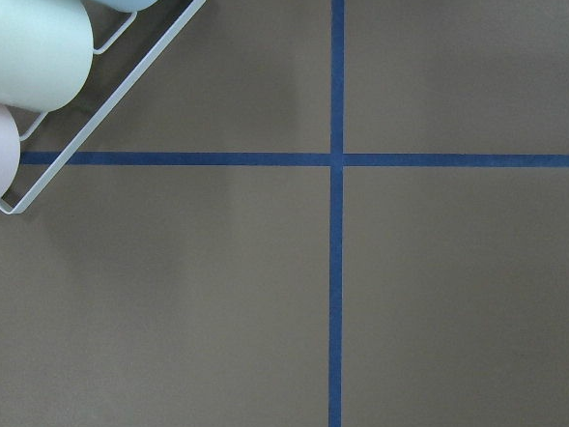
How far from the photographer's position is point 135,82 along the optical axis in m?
0.365

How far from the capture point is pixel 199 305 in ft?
1.191

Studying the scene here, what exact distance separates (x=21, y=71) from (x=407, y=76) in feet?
0.907

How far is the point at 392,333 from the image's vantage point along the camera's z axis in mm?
363

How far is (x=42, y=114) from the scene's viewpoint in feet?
1.177

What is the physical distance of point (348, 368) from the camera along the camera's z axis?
1.188ft

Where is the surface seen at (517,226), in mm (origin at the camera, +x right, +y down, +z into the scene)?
(190, 11, 366)

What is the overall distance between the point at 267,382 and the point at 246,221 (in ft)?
0.425

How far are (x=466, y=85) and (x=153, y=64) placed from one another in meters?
0.257

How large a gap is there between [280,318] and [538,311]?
21.0 cm

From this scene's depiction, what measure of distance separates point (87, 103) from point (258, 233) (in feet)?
0.564

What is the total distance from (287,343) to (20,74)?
0.851 feet

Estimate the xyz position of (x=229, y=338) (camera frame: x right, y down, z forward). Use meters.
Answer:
(-0.044, 0.101, 0.362)

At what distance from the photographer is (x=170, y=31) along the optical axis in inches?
14.29

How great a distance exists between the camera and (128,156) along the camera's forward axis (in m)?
0.364

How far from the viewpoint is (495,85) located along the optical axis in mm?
369

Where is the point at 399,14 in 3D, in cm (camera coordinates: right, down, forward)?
(9.5, -16.5, 36.9)

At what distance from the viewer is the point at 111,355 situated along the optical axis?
36.1 cm
